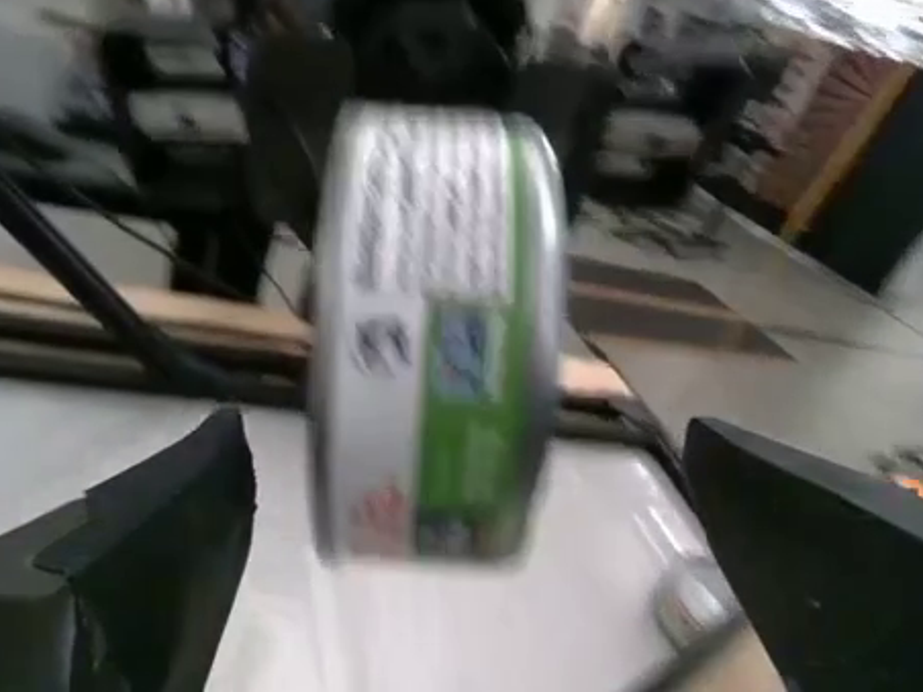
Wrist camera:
Report the depth value at the tin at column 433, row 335.

Close to 0.098m.

Work out how far left or right the tin is from the claw.

0.009m left, approximately.

In the tool frame, where vertically is the tin compared with the gripper's line of pointing?

Jog 0.020m up.

